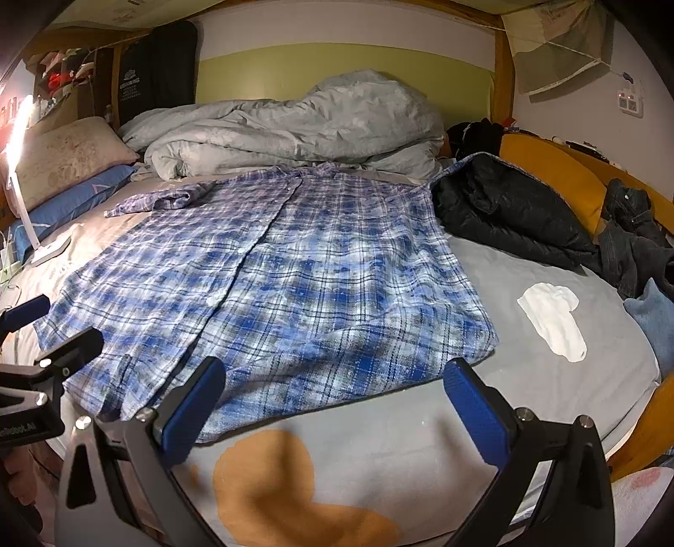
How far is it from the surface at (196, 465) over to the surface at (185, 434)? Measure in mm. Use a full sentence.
Going straight from the surface at (196, 465) to the surface at (185, 434) covers 108 mm.
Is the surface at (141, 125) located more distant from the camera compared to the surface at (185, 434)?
yes
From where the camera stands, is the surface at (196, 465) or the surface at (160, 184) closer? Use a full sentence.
Of the surface at (196, 465) and the surface at (160, 184), the lower depth value goes to the surface at (196, 465).
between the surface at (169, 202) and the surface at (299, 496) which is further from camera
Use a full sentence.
Of the surface at (169, 202) and the surface at (299, 496), the camera is farther from the surface at (169, 202).
